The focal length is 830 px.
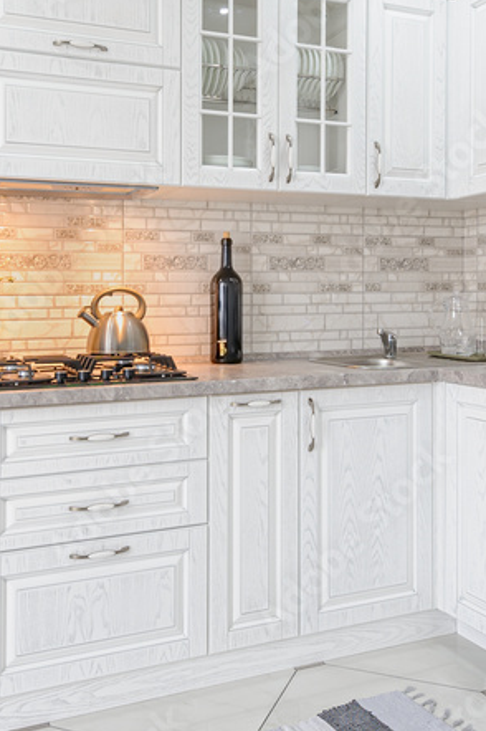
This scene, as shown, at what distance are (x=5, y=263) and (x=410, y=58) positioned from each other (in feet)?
5.73

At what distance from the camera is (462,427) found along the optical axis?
2890 millimetres

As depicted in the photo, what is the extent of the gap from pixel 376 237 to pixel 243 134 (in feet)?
2.99

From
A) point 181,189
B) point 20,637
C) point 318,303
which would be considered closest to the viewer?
point 20,637

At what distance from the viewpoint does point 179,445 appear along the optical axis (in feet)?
8.47

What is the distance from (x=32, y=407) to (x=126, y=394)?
0.28 meters

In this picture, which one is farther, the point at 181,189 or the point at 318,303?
the point at 318,303

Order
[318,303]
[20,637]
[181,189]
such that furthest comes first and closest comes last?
[318,303] > [181,189] > [20,637]

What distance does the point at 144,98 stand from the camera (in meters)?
2.70

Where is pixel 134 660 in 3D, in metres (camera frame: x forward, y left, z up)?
(2.57, 0.32, -0.86)

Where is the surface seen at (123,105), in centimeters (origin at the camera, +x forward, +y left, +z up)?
(267, 40, 87)

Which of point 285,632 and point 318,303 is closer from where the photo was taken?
point 285,632

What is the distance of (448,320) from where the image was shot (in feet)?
11.3

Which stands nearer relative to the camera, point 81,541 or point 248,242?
point 81,541

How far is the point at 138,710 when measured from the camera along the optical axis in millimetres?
2562

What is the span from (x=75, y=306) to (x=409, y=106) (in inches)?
59.4

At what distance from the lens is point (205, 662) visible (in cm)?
269

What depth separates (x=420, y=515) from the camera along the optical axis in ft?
9.87

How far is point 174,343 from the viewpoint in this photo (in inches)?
126

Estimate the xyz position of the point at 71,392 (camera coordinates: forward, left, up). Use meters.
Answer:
(2.39, 0.49, -0.07)

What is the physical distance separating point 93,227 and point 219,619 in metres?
1.41

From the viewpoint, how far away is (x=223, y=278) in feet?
10.1

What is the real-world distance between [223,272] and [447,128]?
1093mm
